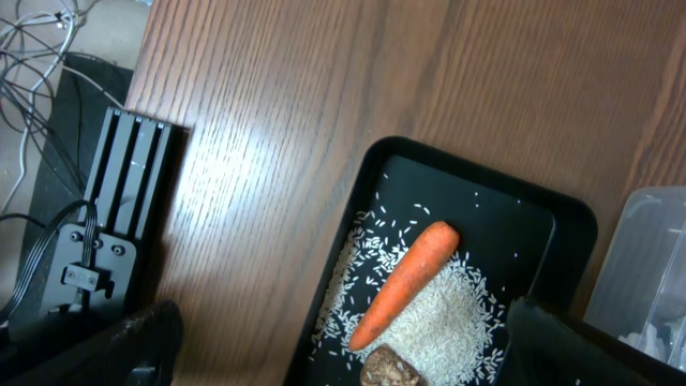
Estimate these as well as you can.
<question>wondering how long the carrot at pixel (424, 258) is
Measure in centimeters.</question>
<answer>about 13.5 centimeters</answer>
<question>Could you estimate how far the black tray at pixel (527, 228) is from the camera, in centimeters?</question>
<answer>about 29.8 centimeters</answer>
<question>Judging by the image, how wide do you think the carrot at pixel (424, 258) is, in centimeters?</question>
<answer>about 2.7 centimeters</answer>
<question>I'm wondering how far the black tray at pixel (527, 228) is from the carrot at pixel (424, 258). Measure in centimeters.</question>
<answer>about 9.8 centimeters</answer>
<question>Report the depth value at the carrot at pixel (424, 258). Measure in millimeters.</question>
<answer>about 277 millimeters</answer>
